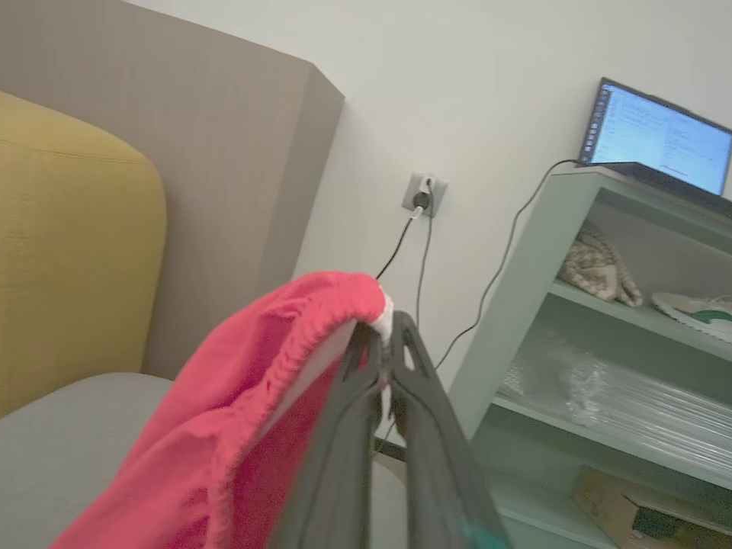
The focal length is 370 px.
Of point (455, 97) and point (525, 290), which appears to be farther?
point (455, 97)

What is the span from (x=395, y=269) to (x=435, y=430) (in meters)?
0.928

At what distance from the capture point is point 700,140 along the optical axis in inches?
33.09

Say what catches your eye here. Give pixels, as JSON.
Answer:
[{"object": "red garment", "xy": [260, 358]}]

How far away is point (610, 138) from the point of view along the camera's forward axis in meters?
0.854

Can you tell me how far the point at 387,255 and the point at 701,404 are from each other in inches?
31.95

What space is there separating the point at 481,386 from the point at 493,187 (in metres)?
0.488

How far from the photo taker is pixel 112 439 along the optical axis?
1.466 feet

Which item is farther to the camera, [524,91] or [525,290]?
[524,91]

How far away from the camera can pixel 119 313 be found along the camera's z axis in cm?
65.6

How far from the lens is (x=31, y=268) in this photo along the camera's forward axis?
48.6 cm

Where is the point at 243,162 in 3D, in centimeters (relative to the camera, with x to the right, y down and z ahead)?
(-22.6, -20.7, 70.7)

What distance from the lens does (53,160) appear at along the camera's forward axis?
49.6 centimetres

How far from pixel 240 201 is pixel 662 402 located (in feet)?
3.299

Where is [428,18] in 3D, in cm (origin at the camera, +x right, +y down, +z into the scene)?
(14.8, -60.8, 88.9)

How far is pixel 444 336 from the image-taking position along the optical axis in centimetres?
101.2

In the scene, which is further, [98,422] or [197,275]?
[197,275]

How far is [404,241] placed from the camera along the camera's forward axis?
97.9cm
